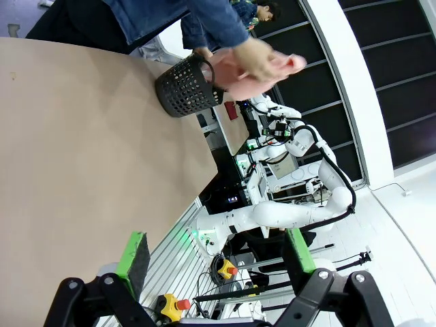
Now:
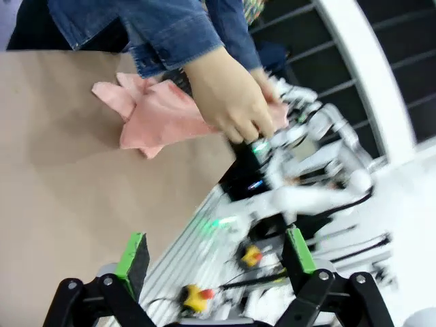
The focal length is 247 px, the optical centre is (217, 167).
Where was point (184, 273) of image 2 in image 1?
[160, 282]
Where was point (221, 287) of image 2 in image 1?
[195, 299]
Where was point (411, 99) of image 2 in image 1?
[396, 122]
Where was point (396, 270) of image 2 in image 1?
hidden
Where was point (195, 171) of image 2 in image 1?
[179, 180]
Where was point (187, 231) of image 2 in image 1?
[165, 239]
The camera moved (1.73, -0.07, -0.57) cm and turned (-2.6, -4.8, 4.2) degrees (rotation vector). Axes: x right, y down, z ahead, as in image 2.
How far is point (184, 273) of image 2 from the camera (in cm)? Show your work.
Same point in image 1: (160, 282)
Lens distortion: too large to triangulate
Depth by eye ≈ 83.8 cm
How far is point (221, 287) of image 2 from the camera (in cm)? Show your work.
Same point in image 1: (195, 299)
Lens distortion: too large to triangulate
Depth by eye ≈ 88.8 cm
